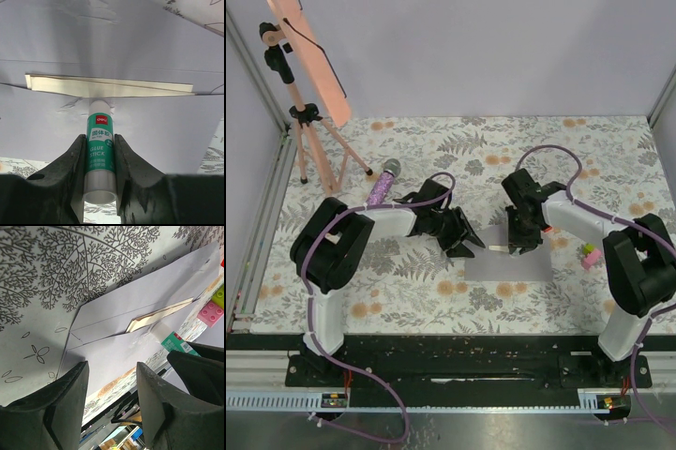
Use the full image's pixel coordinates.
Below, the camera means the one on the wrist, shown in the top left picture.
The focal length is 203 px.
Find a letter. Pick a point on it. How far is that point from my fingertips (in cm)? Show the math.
Where the fingertips would meet: pixel (100, 139), depth ≈ 14.9 cm
Letter: pixel (106, 86), depth ≈ 15.7 cm
Forward = object depth - fingertip depth = 15.7 - 14.9 = 0.8 cm
Right of the fingertips ≈ 0.5 cm
Down from the fingertips ≈ -4.0 cm
Distance = sqrt(forward^2 + right^2 + down^2) = sqrt(0.8^2 + 0.5^2 + (-4.0)^2) = 4.1 cm
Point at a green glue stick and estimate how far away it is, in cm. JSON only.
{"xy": [100, 139], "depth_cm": 13.0}
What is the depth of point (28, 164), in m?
0.226
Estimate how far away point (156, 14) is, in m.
0.124
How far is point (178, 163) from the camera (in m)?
0.199
